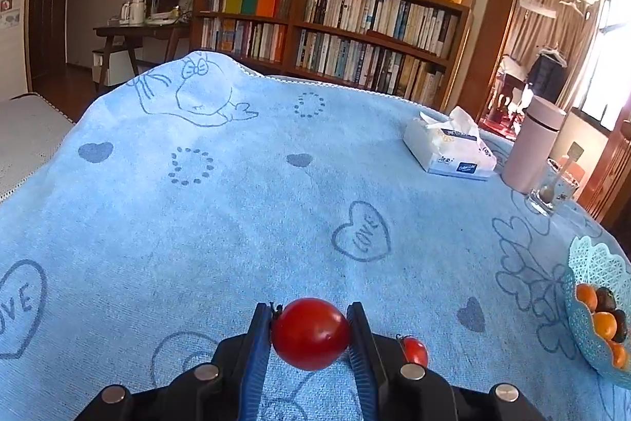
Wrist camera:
<question>Reading the image from its right edge, does the red tomato @ x=310, y=333 come later than the pink bottle @ x=524, y=166?</question>
<answer>yes</answer>
<question>Suppose the robot is aiming for the pink bottle @ x=524, y=166 but is positioned above the red tomato @ x=310, y=333 by mistake. To fix this, should it move right or left?</question>
<answer>right</answer>
<question>Suppose the red tomato @ x=310, y=333 and the pink bottle @ x=524, y=166 were shifted, keeping their distances from the camera, so it looked straight through both. Which would be in front, the pink bottle @ x=524, y=166 or the red tomato @ x=310, y=333?</question>
<answer>the red tomato</answer>
